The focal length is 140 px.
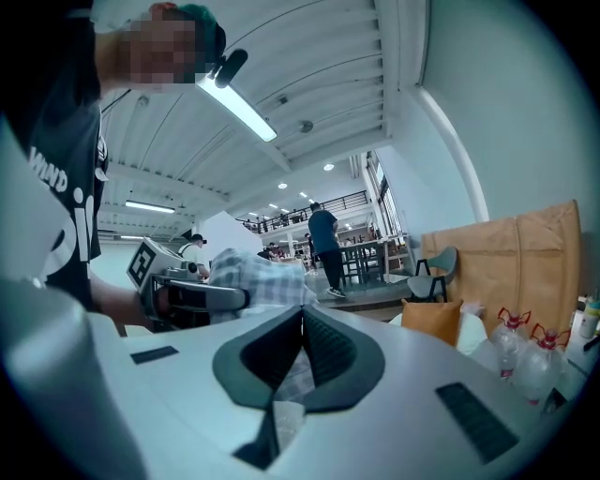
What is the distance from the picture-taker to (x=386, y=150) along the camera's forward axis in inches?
93.79

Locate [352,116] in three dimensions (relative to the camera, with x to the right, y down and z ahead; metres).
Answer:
(0.769, -1.801, 1.685)

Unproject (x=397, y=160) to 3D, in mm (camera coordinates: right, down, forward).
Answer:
(1728, -1361, 2081)

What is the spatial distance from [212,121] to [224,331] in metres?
2.283

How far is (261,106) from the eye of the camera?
134.1 centimetres

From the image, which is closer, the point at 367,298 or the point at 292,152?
the point at 367,298

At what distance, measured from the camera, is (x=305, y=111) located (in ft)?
5.022

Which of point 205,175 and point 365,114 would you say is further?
point 205,175

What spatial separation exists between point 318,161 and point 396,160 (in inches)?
57.22

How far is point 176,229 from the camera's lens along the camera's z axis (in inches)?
163.54

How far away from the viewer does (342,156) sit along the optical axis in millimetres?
2296

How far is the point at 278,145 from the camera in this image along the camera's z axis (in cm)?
213.0

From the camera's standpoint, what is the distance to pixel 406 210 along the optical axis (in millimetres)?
2338

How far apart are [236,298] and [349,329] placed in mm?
132

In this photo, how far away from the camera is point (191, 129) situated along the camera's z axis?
4.404ft

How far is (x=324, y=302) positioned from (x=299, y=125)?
2607 millimetres

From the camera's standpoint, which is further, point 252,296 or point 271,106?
point 271,106

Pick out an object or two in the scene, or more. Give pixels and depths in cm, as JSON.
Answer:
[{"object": "cloth", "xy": [262, 282], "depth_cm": 17.6}]
